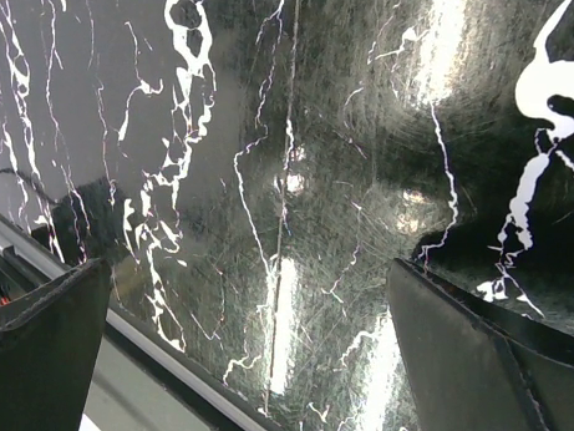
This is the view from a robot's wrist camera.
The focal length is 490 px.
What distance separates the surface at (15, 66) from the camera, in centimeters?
Roughly 28.1 cm from the viewpoint.

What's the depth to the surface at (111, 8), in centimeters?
It's 20.5 cm away.

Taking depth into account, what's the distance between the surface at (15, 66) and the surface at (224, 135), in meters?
Around 0.177 m, point to point.

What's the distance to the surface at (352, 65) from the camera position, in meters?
Somewhere near 0.145 m.

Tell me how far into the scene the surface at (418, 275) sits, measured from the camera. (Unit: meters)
Maybe 0.130 m.

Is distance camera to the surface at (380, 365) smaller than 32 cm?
Yes.

